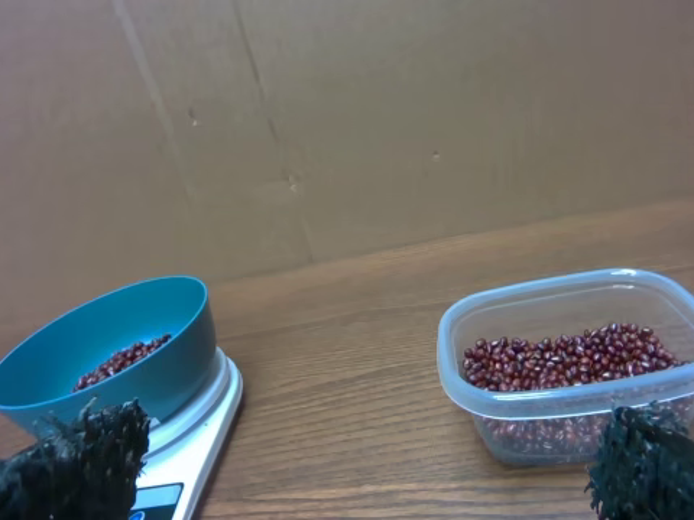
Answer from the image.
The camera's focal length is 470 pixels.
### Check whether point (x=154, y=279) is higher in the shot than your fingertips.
yes

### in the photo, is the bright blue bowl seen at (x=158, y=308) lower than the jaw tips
no

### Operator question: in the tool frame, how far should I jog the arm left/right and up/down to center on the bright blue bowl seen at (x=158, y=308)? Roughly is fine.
left by 21 centimetres, down by 16 centimetres

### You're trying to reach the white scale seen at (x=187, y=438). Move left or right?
left

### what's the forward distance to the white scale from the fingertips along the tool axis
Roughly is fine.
19 centimetres

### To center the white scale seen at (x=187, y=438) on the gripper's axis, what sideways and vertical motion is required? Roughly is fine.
left by 14 centimetres, down by 20 centimetres

